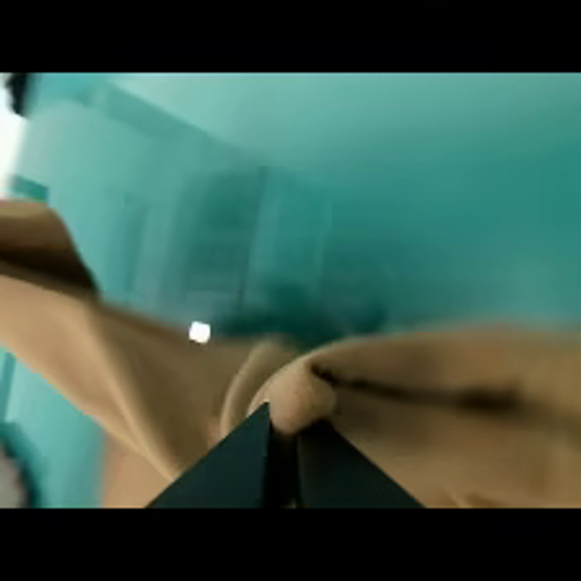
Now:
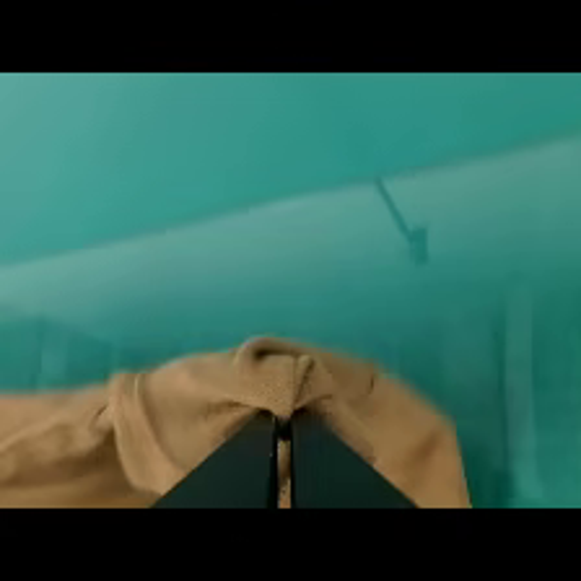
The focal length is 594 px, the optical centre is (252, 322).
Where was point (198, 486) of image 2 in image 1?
on the gripper
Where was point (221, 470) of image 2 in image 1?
on the gripper
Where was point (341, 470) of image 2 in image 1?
on the gripper
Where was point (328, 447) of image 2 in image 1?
on the gripper
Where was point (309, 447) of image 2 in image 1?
on the gripper
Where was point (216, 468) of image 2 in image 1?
on the gripper
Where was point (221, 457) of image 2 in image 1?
on the gripper
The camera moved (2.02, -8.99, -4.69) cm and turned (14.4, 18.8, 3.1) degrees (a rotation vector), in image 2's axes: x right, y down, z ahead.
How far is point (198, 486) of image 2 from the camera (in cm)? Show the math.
Same point in image 1: it moves with the camera, so can't triangulate
Estimated depth ~ 13.6 cm
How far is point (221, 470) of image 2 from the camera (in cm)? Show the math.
Same point in image 1: it moves with the camera, so can't triangulate
Estimated depth ~ 14.4 cm
